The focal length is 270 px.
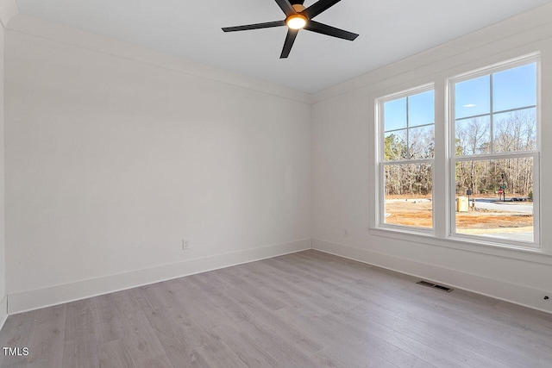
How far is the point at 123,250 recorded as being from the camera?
3131 mm

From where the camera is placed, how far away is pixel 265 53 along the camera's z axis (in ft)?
11.2

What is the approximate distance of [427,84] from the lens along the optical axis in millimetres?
3432

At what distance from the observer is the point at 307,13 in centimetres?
219

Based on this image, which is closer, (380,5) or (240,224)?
(380,5)

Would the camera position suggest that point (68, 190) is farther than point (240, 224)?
No

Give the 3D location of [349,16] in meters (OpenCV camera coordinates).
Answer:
(0.72, -1.63, 2.66)

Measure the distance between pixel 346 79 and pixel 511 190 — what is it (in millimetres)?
2610

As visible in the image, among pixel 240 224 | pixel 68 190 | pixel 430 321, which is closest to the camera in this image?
pixel 430 321

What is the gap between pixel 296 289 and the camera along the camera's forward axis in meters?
3.11

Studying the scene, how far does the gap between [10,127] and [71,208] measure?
2.99ft

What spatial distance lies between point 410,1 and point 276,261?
3536 mm

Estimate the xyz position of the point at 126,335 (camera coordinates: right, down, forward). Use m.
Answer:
(-1.19, 1.21, 2.17)

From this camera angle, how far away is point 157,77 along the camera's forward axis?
337 centimetres

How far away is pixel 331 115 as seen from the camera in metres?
4.64

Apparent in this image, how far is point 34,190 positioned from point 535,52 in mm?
5019

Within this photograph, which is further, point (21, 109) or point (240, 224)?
point (240, 224)

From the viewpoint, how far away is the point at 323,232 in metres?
4.79

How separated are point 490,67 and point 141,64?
3.93 m

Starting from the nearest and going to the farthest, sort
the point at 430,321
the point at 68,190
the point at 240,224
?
1. the point at 430,321
2. the point at 68,190
3. the point at 240,224

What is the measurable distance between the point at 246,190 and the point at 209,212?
679 mm

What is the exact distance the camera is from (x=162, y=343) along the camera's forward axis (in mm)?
2066

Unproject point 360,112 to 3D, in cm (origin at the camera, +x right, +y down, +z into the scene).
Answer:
(130, -109, 418)
